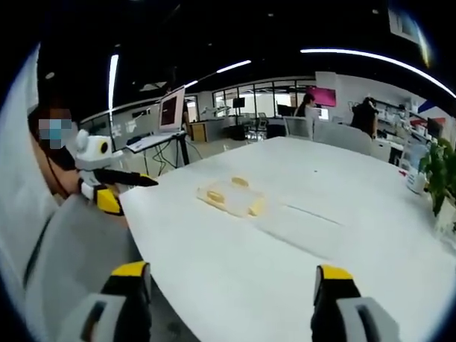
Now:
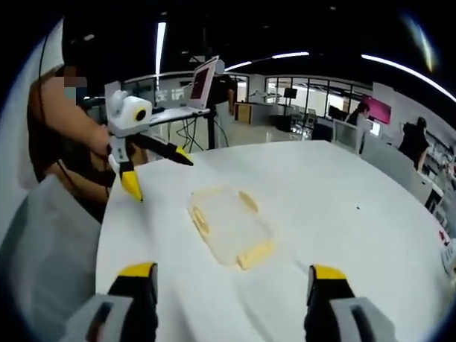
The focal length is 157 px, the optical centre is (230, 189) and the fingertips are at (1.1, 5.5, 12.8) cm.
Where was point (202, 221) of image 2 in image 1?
[217, 196]
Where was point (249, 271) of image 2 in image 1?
[258, 216]
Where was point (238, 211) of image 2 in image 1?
[235, 189]
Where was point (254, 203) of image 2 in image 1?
[245, 181]
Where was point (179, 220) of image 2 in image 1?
[195, 206]
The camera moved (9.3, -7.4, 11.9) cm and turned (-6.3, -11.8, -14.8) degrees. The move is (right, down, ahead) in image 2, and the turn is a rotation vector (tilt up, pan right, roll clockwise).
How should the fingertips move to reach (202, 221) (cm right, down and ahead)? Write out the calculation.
Same point in image 1: (217, 196)
Lens distortion: small
Without the rotation = (217, 196) rotated by (6.3, 11.8, 14.8) degrees = (250, 179)
Parallax in x = 250 − 202 = 48 px
Pixels from centre = 250 − 230 = 20 px
Depth = (focal length × move right − pixels from centre × move ahead) / parallax = (157 × 9.3 − 20 × 11.9) / 48 = (1460.1 − 238) / 48 = 1222.1 / 48 = 25.5 cm
Right of the camera = (x − centre x) × depth / focal length = (202 − 230) × 25.5 / 157 = -4.5 cm
Down from the camera = (y − centre y) × depth / focal length = (221 − 189) × 25.5 / 157 = 5.2 cm
From the fingertips = (right, down, depth) − fingertips = (-4.5, 5.2, 25.5) − (1.1, 5.5, 12.8) = (-5.6, -0.3, 12.7) cm
Between the fingers? no
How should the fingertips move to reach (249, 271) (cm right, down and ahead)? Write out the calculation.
Same point in image 1: (258, 216)
Lens distortion: too large to triangulate
Depth by eye ≈ 20.4 cm
Right of the camera ≈ 2.7 cm
Down from the camera ≈ 11.8 cm
From the fingertips = (right, down, depth) − fingertips = (2.7, 11.8, 20.4) − (1.1, 5.5, 12.8) = (1.6, 6.3, 7.6) cm
Between the fingers? no
